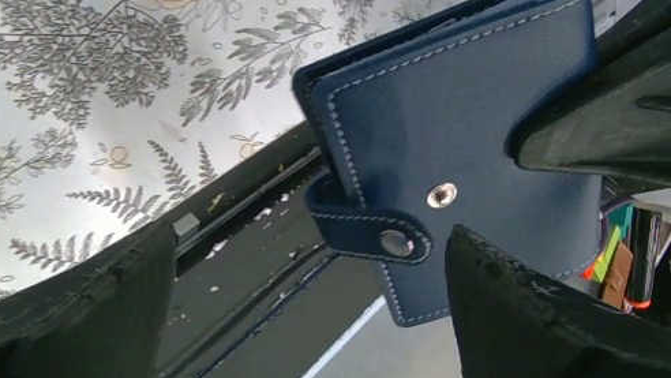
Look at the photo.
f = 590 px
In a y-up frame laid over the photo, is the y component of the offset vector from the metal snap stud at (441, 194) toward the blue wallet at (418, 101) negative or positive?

Positive.

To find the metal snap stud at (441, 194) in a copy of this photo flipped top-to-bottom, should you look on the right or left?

Right.

